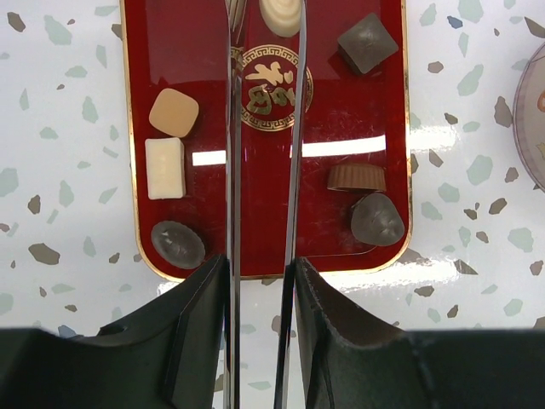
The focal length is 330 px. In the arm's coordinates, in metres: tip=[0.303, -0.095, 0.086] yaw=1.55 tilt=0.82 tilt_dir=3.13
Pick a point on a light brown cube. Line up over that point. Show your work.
Light brown cube: pixel (174, 112)
Where the gripper would land: (264, 242)
Error right in the image: about -0.055 m
Error up in the image: about 0.081 m
Image right, in the arm's axes = (cos(yaw), sin(yaw)) = (cos(1.55), sin(1.55)) = (0.021, 1.000)
Image up, in the arm's axes = (-sin(yaw), cos(yaw)) = (-1.000, 0.021)
Move = error right * image right + error up * image up = -0.055 * (0.021, 1.000) + 0.081 * (-1.000, 0.021) = (-0.082, -0.053) m
Target = tip + move = (0.303, -0.095) + (-0.082, -0.053) = (0.221, -0.148) m
Length of the move = sqrt((-0.082)^2 + (-0.053)^2) = 0.098 m
Already lined up (within 0.02 m)? 0.098 >= 0.02, so no
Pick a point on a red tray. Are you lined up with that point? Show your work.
Red tray: pixel (265, 230)
Where the gripper would land: (264, 242)
Error right in the image: about 0.000 m
Error up in the image: about 0.008 m
Image right, in the arm's axes = (cos(yaw), sin(yaw)) = (cos(1.55), sin(1.55)) = (0.021, 1.000)
Image up, in the arm's axes = (-sin(yaw), cos(yaw)) = (-1.000, 0.021)
Move = error right * image right + error up * image up = 0.000 * (0.021, 1.000) + 0.008 * (-1.000, 0.021) = (-0.008, 0.000) m
Target = tip + move = (0.303, -0.095) + (-0.008, 0.000) = (0.295, -0.095) m
Length of the move = sqrt((-0.008)^2 + 0.000^2) = 0.008 m
Lined up (within 0.02 m)? 0.008 < 0.02, so yes
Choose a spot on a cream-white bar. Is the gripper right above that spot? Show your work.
Cream-white bar: pixel (165, 168)
Where the gripper would land: (264, 242)
Error right in the image: about -0.059 m
Error up in the image: about 0.047 m
Image right, in the arm's axes = (cos(yaw), sin(yaw)) = (cos(1.55), sin(1.55)) = (0.021, 1.000)
Image up, in the arm's axes = (-sin(yaw), cos(yaw)) = (-1.000, 0.021)
Move = error right * image right + error up * image up = -0.059 * (0.021, 1.000) + 0.047 * (-1.000, 0.021) = (-0.048, -0.058) m
Target = tip + move = (0.303, -0.095) + (-0.048, -0.058) = (0.255, -0.153) m
Length of the move = sqrt((-0.048)^2 + (-0.058)^2) = 0.075 m
Lined up (within 0.02 m)? 0.075 >= 0.02, so no
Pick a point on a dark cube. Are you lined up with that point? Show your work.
Dark cube: pixel (369, 42)
Where the gripper would land: (264, 242)
Error right in the image: about 0.061 m
Error up in the image: about 0.121 m
Image right, in the arm's axes = (cos(yaw), sin(yaw)) = (cos(1.55), sin(1.55)) = (0.021, 1.000)
Image up, in the arm's axes = (-sin(yaw), cos(yaw)) = (-1.000, 0.021)
Move = error right * image right + error up * image up = 0.061 * (0.021, 1.000) + 0.121 * (-1.000, 0.021) = (-0.120, 0.064) m
Target = tip + move = (0.303, -0.095) + (-0.120, 0.064) = (0.183, -0.031) m
Length of the move = sqrt((-0.120)^2 + 0.064^2) = 0.136 m
Lined up (within 0.02 m)? 0.136 >= 0.02, so no
